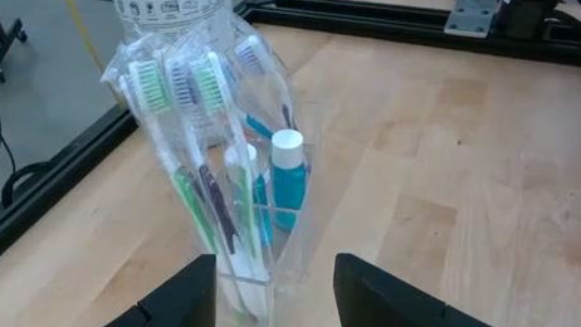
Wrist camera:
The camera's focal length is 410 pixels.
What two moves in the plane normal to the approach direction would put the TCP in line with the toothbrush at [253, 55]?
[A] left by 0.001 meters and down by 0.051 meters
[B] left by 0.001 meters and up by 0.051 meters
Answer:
B
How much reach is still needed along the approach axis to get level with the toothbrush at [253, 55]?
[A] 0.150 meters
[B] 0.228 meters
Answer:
A
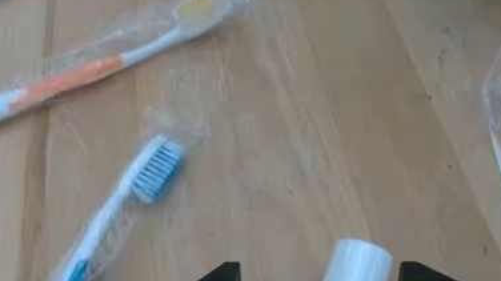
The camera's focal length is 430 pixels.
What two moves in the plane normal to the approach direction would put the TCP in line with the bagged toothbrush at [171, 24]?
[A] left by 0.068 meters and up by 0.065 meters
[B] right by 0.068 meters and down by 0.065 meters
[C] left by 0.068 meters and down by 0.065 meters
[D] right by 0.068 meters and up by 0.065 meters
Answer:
A
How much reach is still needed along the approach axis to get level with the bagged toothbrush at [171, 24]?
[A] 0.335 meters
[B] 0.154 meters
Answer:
B
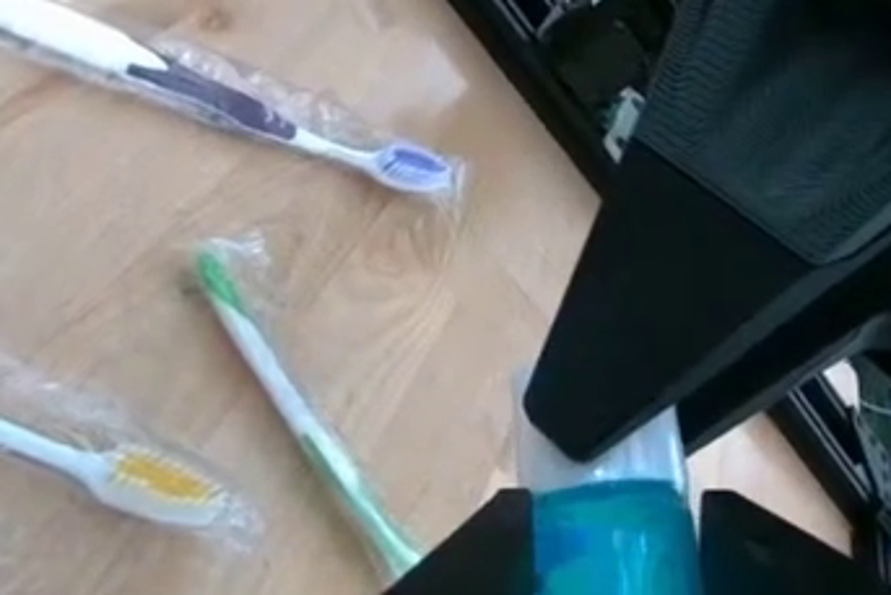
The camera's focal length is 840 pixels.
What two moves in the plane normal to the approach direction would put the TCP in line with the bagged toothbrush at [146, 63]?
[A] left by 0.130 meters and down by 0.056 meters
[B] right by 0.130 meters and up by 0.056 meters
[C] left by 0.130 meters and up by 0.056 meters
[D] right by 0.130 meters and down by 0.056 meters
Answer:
C
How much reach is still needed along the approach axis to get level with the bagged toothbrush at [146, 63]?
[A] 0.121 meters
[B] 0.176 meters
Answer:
B
